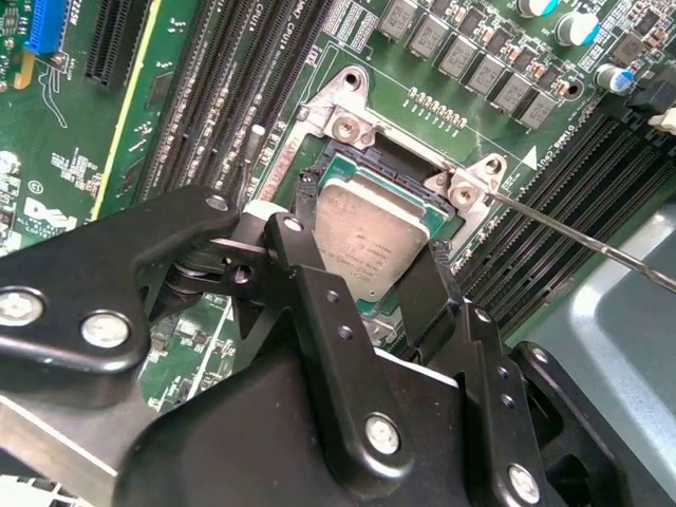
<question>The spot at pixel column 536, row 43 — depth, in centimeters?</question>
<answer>12.4</answer>
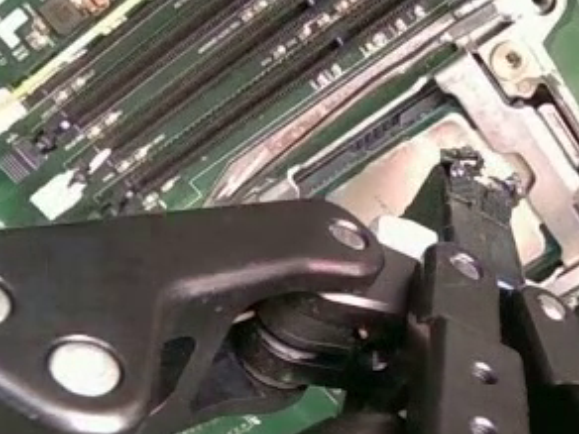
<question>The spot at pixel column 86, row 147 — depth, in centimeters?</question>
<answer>18.5</answer>
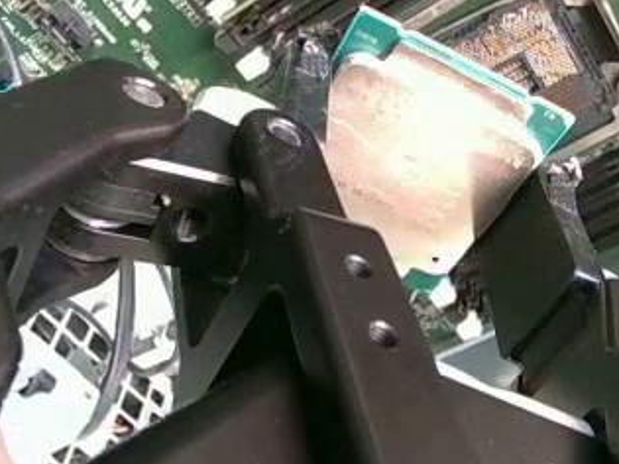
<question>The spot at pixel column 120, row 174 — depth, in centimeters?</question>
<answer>10.8</answer>
